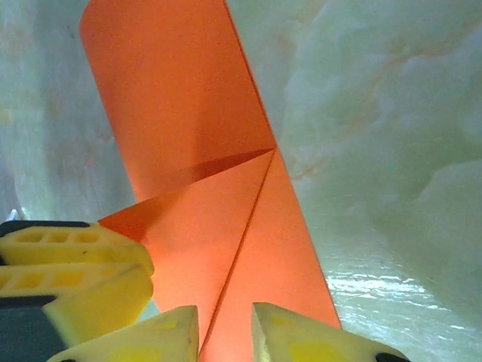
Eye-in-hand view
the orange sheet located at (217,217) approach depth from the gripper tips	58 mm
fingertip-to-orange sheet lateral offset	left: 2 mm
